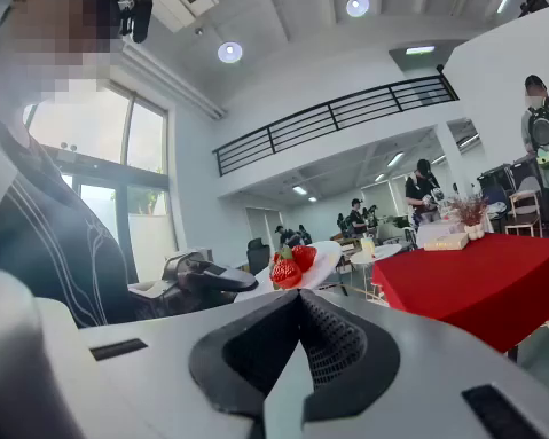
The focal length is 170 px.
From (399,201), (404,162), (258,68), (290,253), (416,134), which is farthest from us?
(399,201)

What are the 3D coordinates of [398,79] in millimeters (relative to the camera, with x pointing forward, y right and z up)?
(2564, 2685, 3168)

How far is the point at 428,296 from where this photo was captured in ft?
1.271

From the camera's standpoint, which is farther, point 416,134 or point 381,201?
point 381,201

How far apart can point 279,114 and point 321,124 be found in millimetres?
1005

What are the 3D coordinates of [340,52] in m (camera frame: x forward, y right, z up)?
(2.872, 1.444, 4.015)

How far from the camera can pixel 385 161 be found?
4033mm

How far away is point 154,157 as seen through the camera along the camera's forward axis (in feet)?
9.969

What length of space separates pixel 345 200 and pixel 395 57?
4.441 meters

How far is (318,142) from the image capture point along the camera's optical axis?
125.18 inches

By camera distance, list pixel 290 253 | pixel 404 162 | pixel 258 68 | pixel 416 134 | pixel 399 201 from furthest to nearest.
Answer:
pixel 399 201 → pixel 404 162 → pixel 258 68 → pixel 416 134 → pixel 290 253

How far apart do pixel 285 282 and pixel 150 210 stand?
11.601 feet

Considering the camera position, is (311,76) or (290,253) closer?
(290,253)

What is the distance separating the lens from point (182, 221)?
3031 millimetres

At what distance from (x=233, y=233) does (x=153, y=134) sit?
9.192 feet

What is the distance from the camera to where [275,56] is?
131.72 inches

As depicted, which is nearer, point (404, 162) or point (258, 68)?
point (258, 68)

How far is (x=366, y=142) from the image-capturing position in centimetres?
284.0

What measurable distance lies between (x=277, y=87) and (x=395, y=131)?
2.833 metres

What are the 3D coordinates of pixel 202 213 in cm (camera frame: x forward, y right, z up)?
(350.0, -148.6, 10.7)

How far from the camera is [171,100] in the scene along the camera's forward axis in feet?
10.043

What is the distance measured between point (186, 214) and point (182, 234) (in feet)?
1.218

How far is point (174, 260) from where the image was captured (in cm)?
26.5
